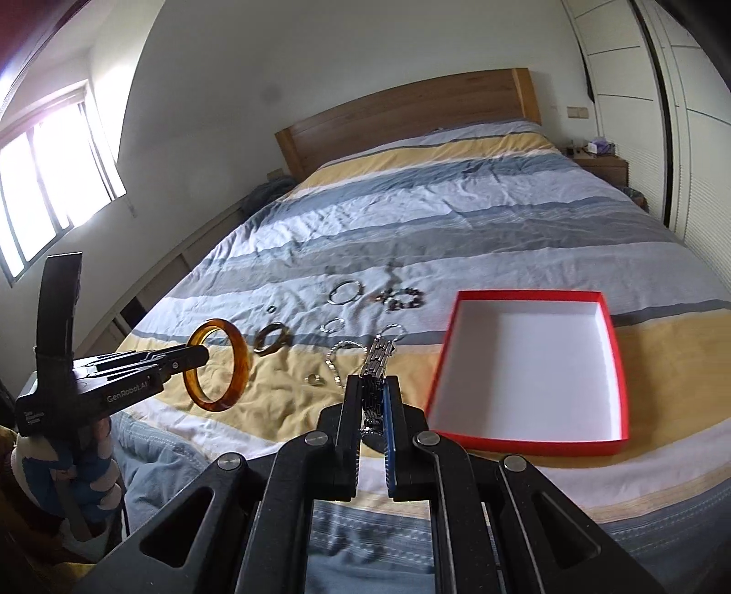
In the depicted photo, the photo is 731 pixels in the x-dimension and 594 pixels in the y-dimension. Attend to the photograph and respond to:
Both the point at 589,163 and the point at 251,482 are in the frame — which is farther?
the point at 589,163

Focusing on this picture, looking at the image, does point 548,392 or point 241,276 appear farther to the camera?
point 241,276

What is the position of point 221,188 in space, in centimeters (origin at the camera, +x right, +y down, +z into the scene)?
(-116.4, -95.5, 181.2)

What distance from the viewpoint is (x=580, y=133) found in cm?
124.5

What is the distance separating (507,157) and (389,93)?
3.146ft

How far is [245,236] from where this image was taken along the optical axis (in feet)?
3.980

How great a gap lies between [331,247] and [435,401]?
55.1 centimetres

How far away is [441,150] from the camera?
4.194 feet

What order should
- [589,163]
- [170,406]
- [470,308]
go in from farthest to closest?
[589,163] → [170,406] → [470,308]

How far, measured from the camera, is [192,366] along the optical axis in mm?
195

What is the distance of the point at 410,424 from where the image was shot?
8.6 centimetres

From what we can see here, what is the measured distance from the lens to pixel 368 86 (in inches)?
57.21

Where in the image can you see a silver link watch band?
[377, 366]

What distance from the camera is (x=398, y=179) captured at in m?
1.132

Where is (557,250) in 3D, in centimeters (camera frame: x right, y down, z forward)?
(33.1, -10.9, 41.7)

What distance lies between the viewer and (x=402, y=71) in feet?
4.389

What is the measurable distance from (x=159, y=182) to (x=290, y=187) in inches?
40.30

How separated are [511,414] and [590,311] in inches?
7.41

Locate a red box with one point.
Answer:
(615, 361)
